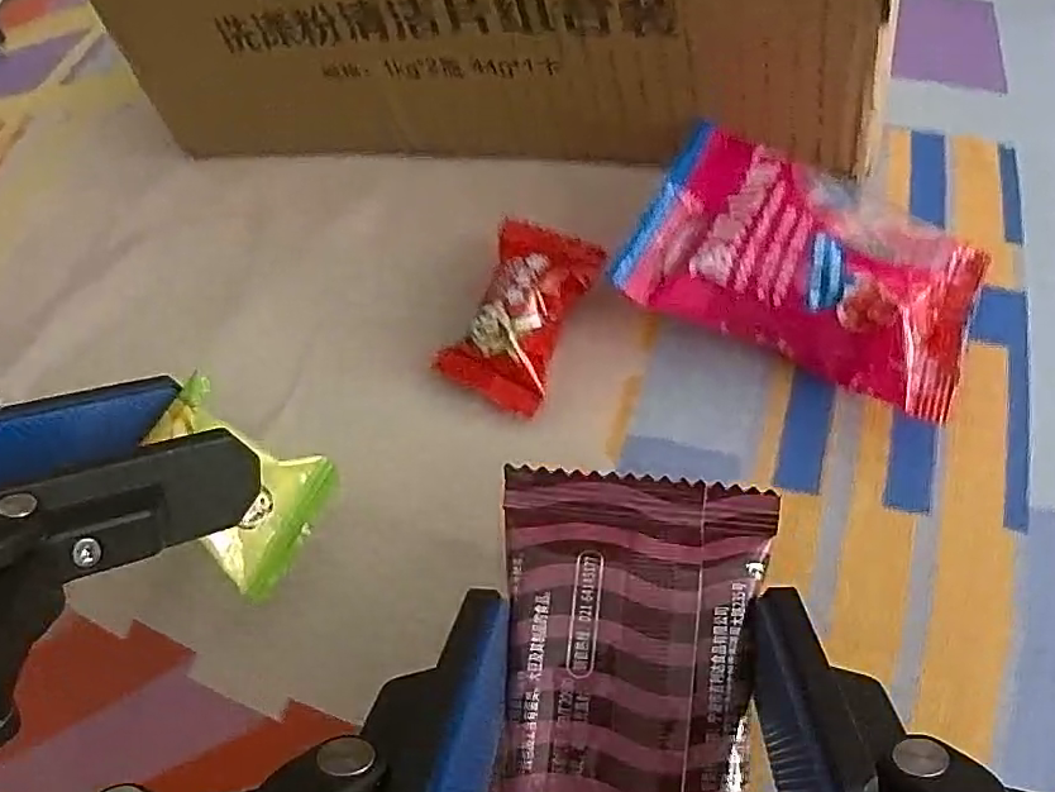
Operator: Which way would you flick the red candy located at x=544, y=273, left or right from the camera's view, to shrink its gap to the pink packet located at x=748, y=244?
Robot: Right.
Operator: Going sideways from the left border of the picture to the red candy located at x=544, y=273, would the path cross the pink packet located at x=748, y=244's horizontal position?
Robot: No.
